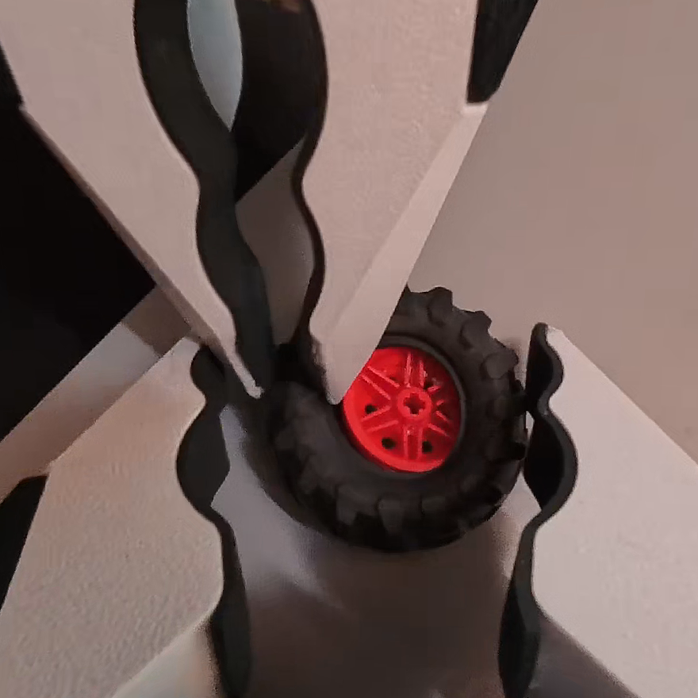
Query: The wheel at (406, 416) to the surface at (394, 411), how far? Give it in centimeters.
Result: 0.3 cm
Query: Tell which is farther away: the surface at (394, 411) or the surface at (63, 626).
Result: The surface at (394, 411)
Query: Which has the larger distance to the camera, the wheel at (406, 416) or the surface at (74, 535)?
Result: The wheel at (406, 416)
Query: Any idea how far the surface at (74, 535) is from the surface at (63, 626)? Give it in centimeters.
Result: 1.4 cm
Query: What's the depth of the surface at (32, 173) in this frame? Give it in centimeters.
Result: 17.5 cm
